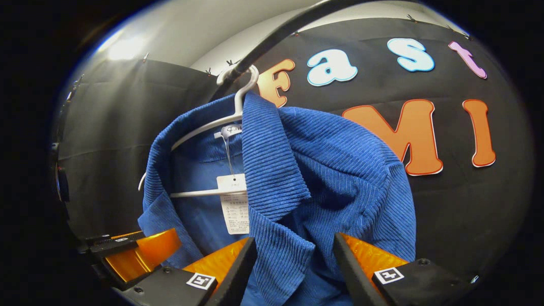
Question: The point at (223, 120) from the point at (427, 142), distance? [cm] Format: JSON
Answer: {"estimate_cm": 62.8}

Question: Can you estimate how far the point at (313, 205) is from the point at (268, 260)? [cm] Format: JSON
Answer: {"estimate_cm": 8.4}

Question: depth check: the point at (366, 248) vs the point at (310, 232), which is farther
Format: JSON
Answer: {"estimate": "point at (310, 232)"}

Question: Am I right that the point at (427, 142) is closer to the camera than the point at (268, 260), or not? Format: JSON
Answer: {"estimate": false}

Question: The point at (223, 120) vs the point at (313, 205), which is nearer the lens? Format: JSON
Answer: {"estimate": "point at (313, 205)"}

